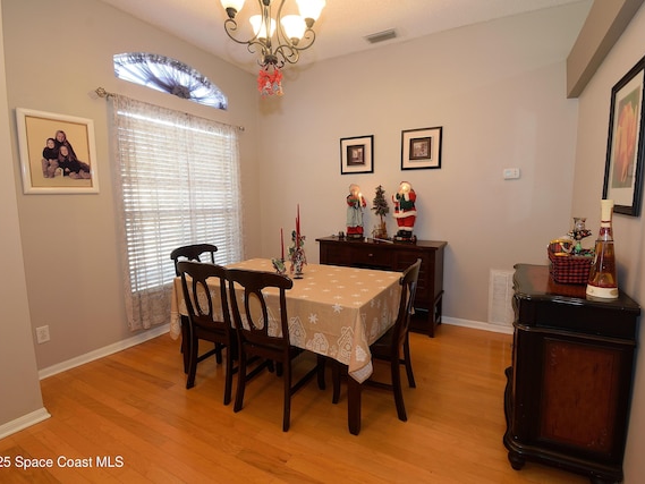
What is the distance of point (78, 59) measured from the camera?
2.71 metres

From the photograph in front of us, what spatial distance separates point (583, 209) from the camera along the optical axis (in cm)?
249

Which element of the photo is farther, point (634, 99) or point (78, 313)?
point (78, 313)

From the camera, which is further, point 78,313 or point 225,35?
point 225,35

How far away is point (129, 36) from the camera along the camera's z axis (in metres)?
3.04

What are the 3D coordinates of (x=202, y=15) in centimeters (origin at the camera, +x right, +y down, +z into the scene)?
(-104, -197, 300)

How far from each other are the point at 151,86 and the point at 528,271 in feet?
11.4

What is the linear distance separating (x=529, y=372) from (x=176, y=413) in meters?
2.06

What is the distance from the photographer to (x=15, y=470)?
69.9 inches

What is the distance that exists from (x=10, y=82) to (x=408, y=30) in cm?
321

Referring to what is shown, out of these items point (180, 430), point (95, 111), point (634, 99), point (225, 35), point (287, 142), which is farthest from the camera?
point (287, 142)

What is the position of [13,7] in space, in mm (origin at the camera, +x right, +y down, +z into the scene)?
(-2103, -1597, 2388)

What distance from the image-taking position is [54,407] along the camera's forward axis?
2269 mm

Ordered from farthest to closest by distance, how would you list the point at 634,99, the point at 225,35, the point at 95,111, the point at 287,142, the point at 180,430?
1. the point at 287,142
2. the point at 225,35
3. the point at 95,111
4. the point at 180,430
5. the point at 634,99

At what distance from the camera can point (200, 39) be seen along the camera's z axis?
11.3ft

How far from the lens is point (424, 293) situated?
127 inches

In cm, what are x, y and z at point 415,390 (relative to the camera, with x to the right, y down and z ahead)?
(65, 104, 237)

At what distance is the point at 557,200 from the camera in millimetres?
2967

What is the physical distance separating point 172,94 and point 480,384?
3.76 meters

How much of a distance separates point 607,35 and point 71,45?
3.58 m

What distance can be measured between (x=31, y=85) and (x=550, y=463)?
3.90 metres

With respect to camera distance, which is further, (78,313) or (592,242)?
(78,313)

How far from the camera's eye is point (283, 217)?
4521 mm
